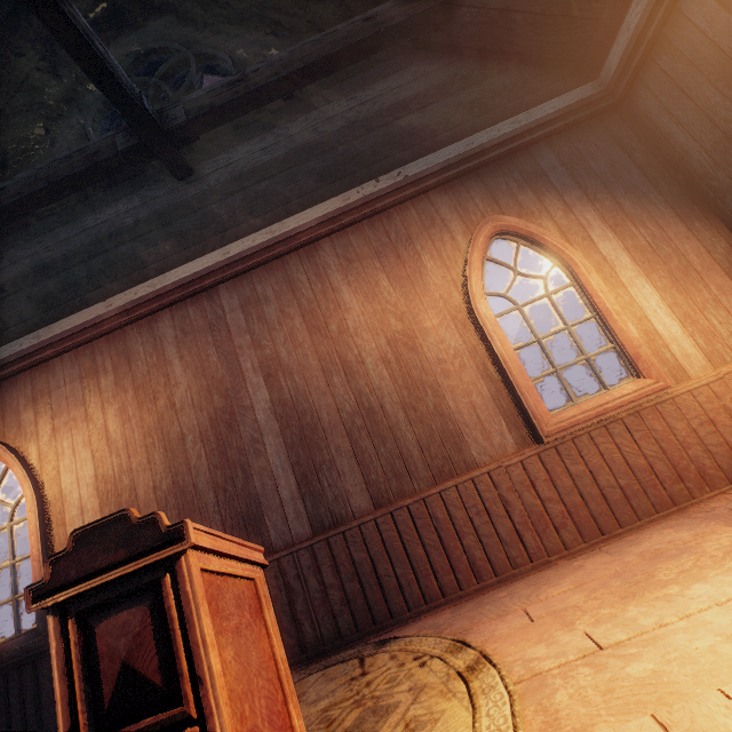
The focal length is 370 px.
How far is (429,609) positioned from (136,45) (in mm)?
8448

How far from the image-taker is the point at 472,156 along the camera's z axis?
405cm

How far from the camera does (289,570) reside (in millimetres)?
3240

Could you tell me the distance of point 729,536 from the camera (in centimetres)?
222

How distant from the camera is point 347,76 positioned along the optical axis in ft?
15.8

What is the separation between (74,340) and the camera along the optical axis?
13.7 ft

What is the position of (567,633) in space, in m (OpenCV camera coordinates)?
(1.07, 1.42, 1.94)

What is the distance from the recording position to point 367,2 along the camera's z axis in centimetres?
445

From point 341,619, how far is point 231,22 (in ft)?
25.4

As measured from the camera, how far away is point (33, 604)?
140cm

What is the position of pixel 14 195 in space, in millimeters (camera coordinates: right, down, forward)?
(-4163, -2024, 4332)

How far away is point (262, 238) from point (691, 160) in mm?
4413

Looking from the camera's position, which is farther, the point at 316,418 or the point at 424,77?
the point at 424,77

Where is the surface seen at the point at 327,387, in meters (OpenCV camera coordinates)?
(-0.38, 0.21, 3.68)

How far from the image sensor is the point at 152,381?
399cm

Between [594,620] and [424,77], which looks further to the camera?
[424,77]

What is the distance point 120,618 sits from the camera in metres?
1.37

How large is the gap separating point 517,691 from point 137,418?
156 inches

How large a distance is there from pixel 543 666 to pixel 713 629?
0.73 meters

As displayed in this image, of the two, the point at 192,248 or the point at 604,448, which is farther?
the point at 192,248

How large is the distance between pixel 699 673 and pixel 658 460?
208cm

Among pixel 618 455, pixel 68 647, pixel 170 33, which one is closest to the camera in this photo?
pixel 68 647

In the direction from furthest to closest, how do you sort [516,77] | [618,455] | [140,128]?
1. [516,77]
2. [140,128]
3. [618,455]
